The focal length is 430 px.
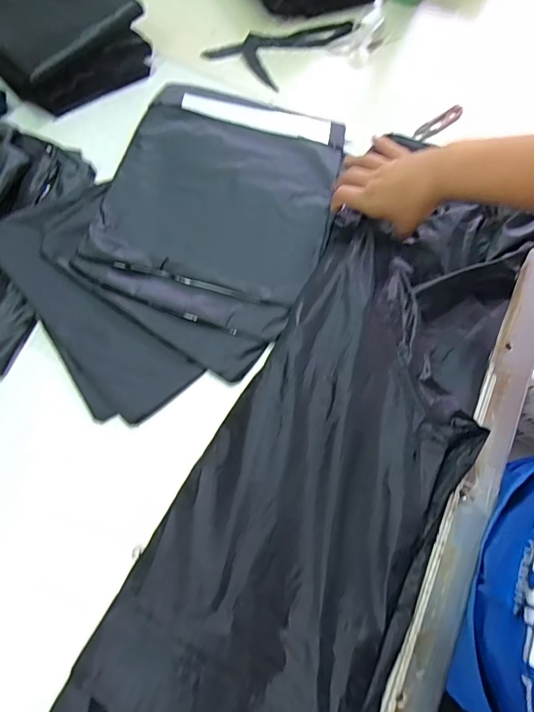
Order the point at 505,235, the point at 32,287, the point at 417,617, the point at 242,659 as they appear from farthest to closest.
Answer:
the point at 505,235
the point at 32,287
the point at 417,617
the point at 242,659

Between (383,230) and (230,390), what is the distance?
0.828ft

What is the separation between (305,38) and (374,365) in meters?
0.63

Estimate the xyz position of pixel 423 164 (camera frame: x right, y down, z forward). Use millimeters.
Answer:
(151, -185, 413)

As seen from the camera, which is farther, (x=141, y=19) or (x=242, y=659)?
(x=141, y=19)

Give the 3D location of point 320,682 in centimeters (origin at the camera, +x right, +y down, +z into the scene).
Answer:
(3.9, 23.8, 31.2)

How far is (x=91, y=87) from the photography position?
0.61 meters

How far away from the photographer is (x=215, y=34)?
28.05 inches

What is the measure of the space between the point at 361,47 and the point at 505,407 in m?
0.63

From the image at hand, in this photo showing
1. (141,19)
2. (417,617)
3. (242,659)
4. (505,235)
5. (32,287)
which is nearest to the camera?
(242,659)

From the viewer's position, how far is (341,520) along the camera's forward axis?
14.36 inches

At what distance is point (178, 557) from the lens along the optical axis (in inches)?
13.58

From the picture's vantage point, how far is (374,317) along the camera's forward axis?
441mm

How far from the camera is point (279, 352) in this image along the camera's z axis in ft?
1.37

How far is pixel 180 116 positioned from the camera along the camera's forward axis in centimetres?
58.7

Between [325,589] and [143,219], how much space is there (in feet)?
1.45

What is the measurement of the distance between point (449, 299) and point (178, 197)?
35.3cm

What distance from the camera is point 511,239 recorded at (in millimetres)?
523

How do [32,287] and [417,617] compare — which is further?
[32,287]

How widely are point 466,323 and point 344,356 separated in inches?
7.41

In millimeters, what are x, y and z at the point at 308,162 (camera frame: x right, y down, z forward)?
(56, -261, 576)

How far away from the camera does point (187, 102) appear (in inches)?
23.31

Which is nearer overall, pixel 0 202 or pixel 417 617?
pixel 417 617
